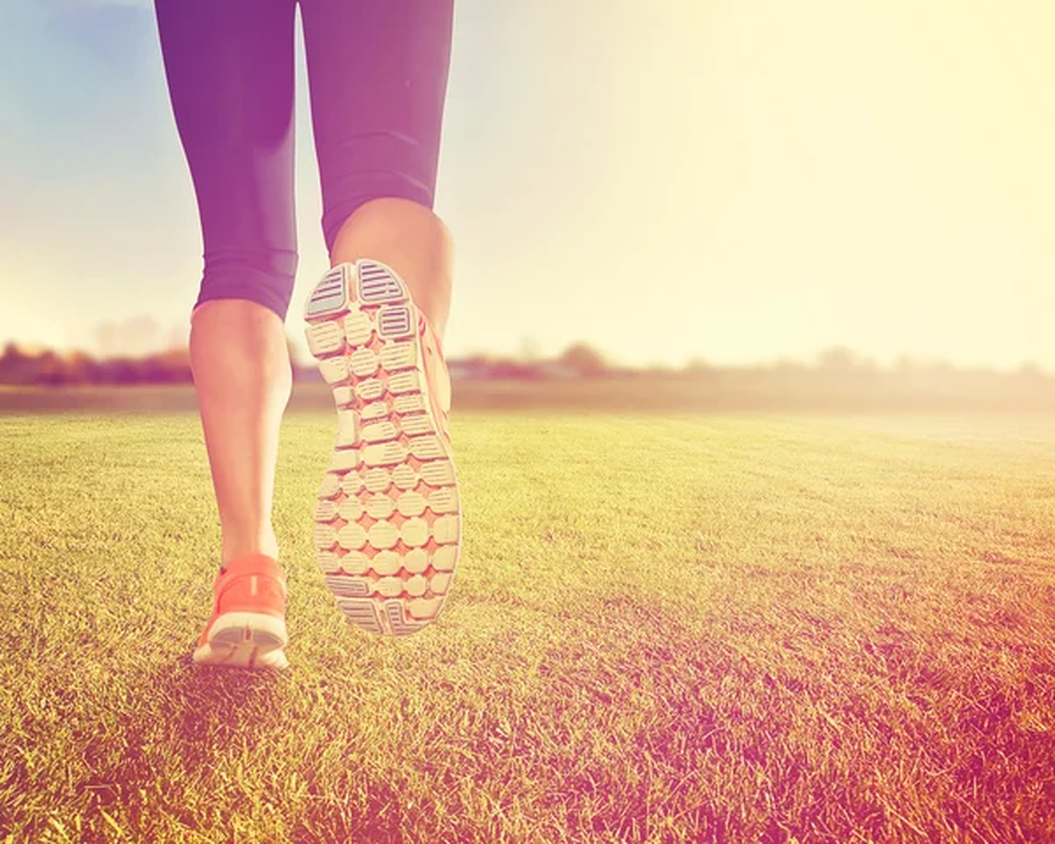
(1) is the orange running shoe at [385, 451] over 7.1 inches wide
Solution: no
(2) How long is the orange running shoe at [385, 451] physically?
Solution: 10.2 inches
